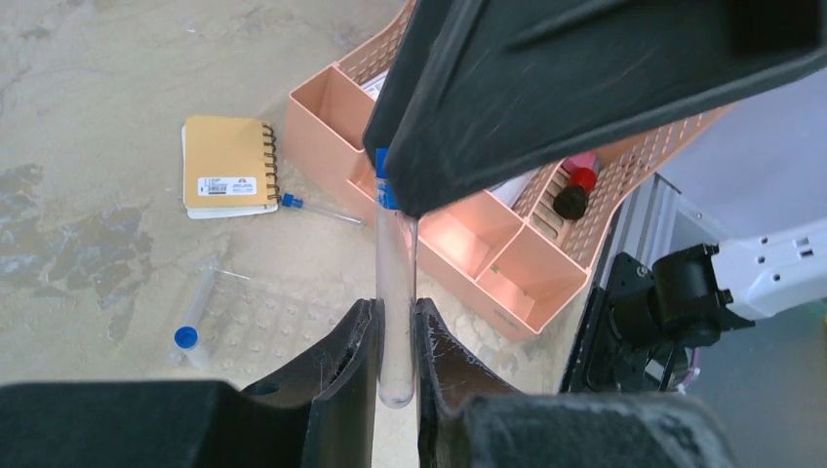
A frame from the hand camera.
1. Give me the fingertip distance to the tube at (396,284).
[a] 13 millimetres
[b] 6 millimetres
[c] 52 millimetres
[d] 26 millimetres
d
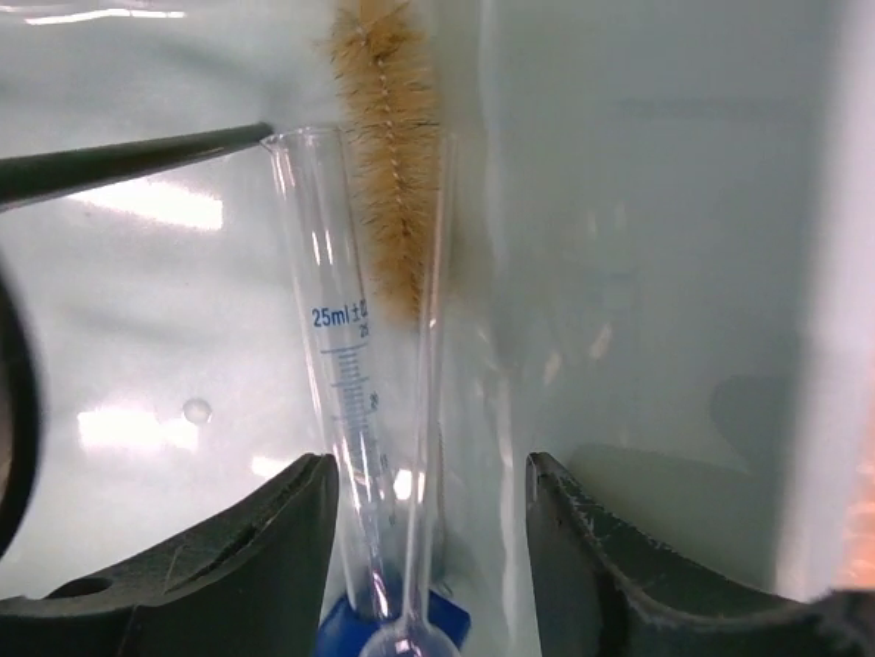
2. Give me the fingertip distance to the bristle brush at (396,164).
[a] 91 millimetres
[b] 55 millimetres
a
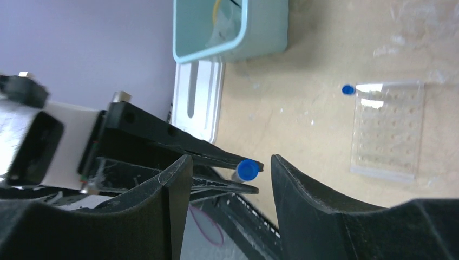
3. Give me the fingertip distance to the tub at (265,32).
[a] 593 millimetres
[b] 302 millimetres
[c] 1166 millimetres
b
